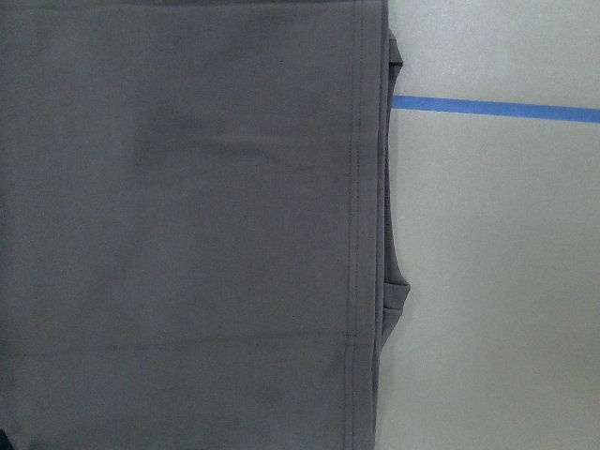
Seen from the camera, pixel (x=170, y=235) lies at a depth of 13.5 inches.
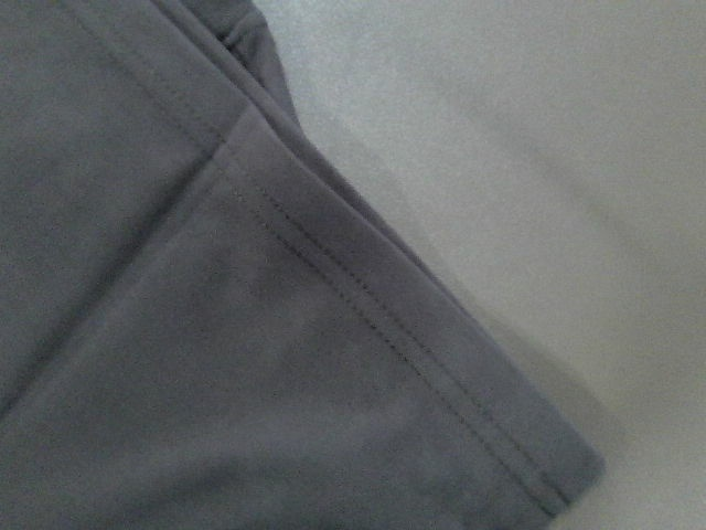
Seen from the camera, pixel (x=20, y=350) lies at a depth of 6.1 inches.
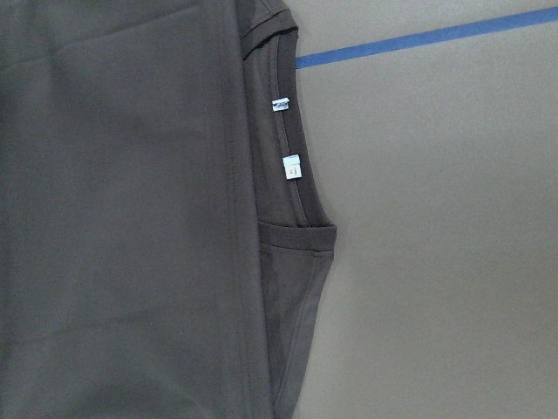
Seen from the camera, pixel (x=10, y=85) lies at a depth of 16.4 inches.
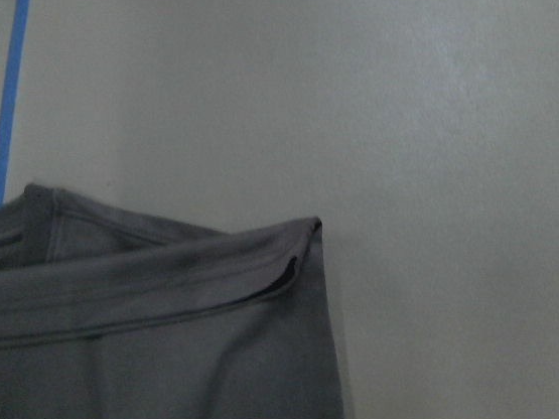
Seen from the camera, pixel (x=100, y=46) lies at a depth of 11.8 inches.
